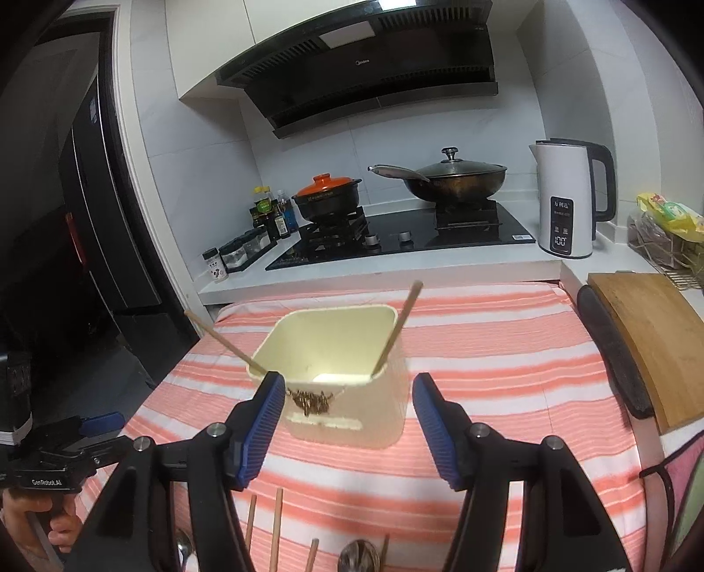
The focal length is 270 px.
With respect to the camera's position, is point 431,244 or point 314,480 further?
point 431,244

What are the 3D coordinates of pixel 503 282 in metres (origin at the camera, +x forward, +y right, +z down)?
(0.496, 0.324, -0.046)

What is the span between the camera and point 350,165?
3.329ft

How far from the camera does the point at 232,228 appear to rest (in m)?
0.972

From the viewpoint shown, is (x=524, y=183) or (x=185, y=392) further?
(x=524, y=183)

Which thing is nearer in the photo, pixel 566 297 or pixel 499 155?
pixel 566 297

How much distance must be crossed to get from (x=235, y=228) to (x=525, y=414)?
3.557ft

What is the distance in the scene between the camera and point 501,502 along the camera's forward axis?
1.79 inches

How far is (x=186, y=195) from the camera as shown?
0.757 meters

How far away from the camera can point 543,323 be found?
0.368 meters

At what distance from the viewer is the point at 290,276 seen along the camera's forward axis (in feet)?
2.286

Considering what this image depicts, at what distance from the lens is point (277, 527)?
21.5cm

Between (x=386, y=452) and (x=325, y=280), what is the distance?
0.428 meters

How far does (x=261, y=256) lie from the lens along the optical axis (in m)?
0.973

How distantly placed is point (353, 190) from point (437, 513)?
84.3cm

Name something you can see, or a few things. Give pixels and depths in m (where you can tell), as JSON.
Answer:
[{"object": "wok", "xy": [453, 177], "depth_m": 0.574}, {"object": "cream ribbed utensil holder", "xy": [346, 374]}, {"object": "wooden cutting board", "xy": [647, 339]}, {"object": "white kettle", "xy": [567, 206], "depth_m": 0.369}]

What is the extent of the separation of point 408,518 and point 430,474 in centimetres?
5.7

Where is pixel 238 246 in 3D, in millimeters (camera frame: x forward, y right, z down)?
(878, -382, -202)
